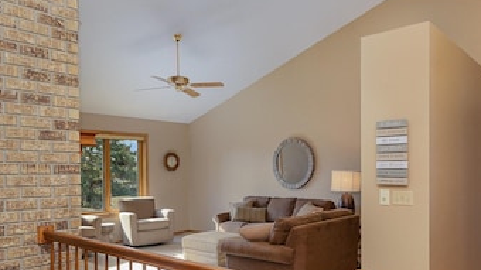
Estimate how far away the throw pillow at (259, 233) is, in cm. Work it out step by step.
Edges: (239, 231), (271, 231)
Real span ≈ 33.2 cm
Span in the image = 271 - 239 = 32 px
Focal length ≈ 430 px
Distance from the camera = focal length * real span / span in the image = 430 * 33.2 / 32 = 446.1 cm
